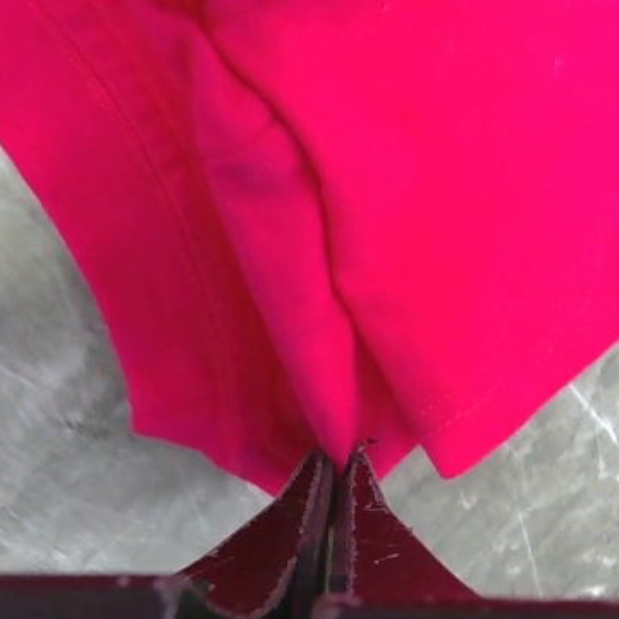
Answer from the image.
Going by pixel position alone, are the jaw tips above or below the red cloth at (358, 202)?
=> Below.
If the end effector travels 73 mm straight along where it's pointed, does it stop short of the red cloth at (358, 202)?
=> No.
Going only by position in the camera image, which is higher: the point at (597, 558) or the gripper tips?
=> The gripper tips.
